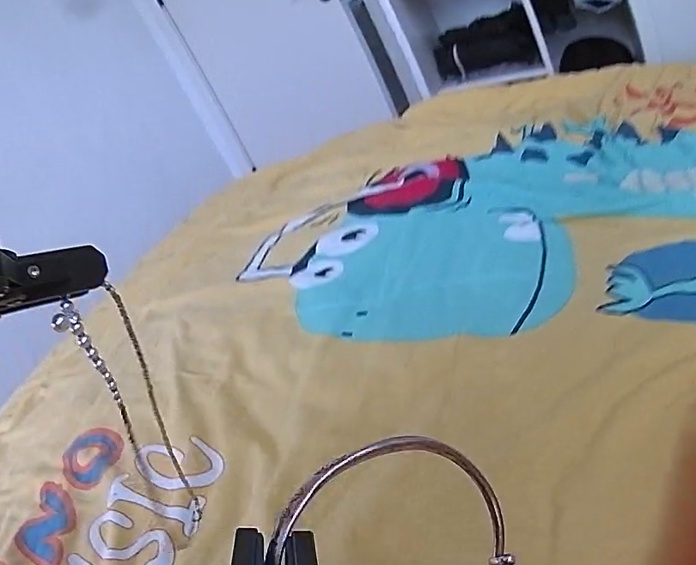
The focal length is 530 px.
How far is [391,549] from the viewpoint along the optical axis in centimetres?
30.4

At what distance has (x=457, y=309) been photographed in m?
0.491

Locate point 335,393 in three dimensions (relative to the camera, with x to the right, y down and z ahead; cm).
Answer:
(-1.0, 9.6, 45.3)

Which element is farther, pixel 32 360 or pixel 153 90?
pixel 153 90

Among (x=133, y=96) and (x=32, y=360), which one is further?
(x=133, y=96)

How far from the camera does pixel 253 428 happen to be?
1.496 feet

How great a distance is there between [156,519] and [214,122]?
2.286 meters

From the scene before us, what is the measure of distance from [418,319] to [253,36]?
75.47 inches

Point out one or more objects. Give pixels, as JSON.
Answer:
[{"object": "thin metal bangle", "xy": [433, 456]}, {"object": "necklace", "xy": [145, 391]}]

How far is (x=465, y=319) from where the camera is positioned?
18.58 inches

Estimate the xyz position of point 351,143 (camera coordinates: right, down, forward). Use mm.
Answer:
(15, -316, 1176)

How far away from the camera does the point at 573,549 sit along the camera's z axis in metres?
0.257

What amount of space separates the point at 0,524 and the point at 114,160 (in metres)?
1.724

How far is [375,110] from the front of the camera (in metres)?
1.997

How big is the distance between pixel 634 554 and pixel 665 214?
0.385 meters

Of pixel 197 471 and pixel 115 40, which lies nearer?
pixel 197 471

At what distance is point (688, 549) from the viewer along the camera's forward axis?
0.222 m

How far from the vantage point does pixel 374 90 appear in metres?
1.944
